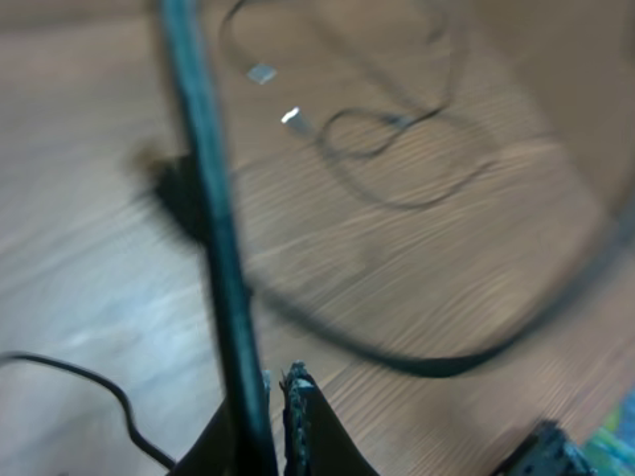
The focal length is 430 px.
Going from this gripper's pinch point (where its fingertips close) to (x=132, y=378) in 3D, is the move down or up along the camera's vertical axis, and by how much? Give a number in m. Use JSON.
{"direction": "down", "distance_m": 0.107}

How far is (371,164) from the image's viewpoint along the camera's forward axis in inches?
25.37

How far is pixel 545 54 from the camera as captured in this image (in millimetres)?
832

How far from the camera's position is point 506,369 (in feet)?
2.02

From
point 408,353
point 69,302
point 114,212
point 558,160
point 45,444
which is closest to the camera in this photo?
point 45,444

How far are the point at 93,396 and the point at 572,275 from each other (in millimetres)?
729

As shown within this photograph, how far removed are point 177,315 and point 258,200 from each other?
17.6 centimetres

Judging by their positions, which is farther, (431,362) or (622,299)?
(622,299)

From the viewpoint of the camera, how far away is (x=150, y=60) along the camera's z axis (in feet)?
1.80

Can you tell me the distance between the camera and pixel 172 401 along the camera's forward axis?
0.42m

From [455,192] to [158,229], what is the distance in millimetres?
459

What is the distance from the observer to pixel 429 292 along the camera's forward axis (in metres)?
0.61

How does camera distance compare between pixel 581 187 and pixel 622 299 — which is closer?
pixel 622 299

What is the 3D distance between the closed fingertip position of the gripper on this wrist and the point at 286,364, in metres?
0.41

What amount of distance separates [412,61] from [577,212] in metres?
0.40

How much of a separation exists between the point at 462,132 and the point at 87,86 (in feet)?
1.92

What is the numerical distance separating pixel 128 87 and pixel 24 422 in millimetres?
390

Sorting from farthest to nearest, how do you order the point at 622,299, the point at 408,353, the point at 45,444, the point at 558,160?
the point at 558,160 > the point at 622,299 > the point at 408,353 > the point at 45,444

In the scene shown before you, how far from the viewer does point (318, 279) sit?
0.54m

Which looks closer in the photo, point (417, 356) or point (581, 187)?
point (417, 356)

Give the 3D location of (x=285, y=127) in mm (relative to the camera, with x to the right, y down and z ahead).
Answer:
(-47, -155, 602)

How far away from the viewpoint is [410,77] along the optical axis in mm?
752

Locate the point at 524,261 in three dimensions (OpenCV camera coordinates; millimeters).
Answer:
(326, 37, 709)

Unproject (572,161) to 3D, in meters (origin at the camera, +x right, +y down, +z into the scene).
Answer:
(0.484, -0.146, 0.859)

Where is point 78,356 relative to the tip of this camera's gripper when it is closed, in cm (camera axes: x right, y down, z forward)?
(-22.4, 8.2, 30.4)

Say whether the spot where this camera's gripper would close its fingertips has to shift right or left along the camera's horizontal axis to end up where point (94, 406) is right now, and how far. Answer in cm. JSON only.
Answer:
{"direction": "left", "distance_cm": 20.3}

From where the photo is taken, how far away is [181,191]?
0.50 m
